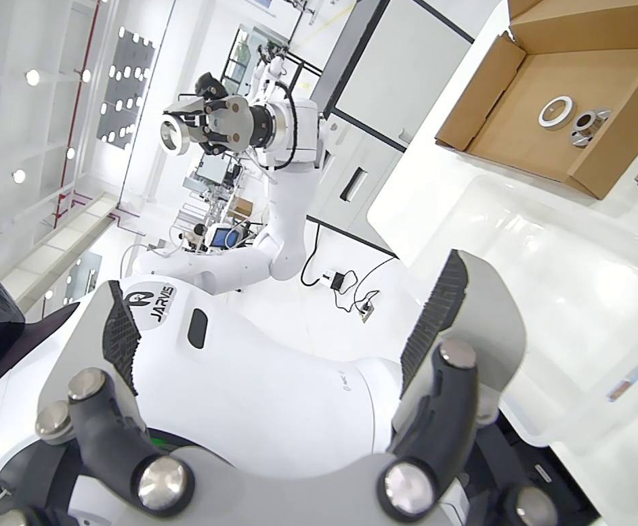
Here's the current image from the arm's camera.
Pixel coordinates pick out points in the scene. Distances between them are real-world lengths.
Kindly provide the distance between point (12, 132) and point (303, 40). 4.61 metres
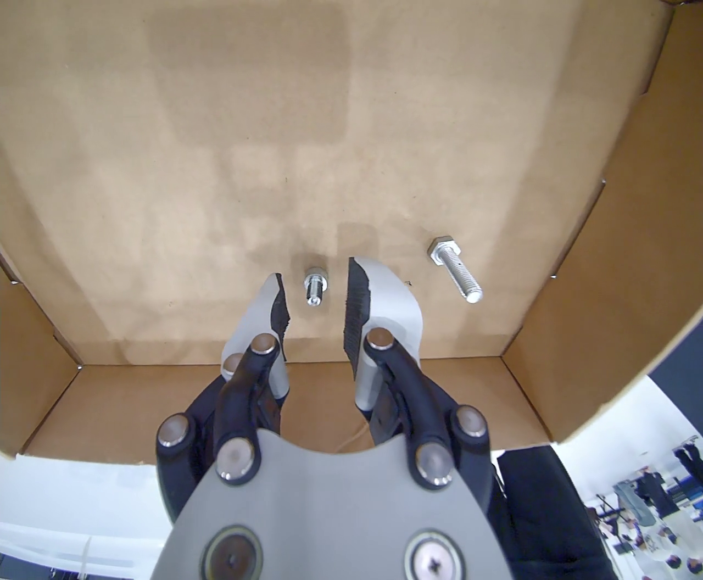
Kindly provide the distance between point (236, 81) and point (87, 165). 0.07 metres
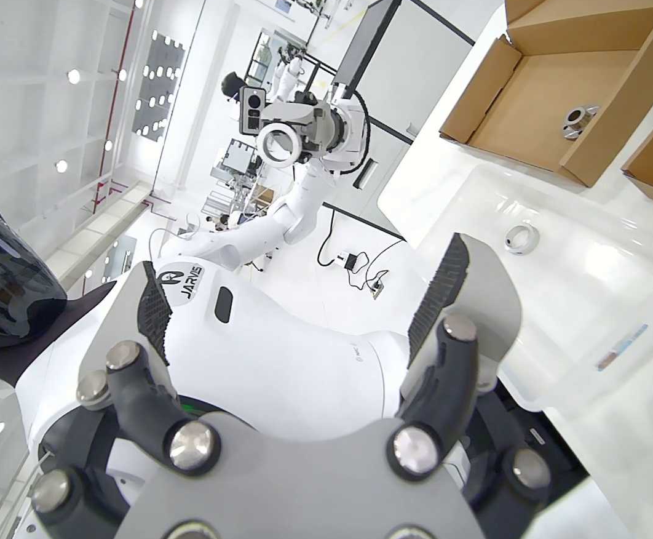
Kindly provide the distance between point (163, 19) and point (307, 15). 2.67 metres
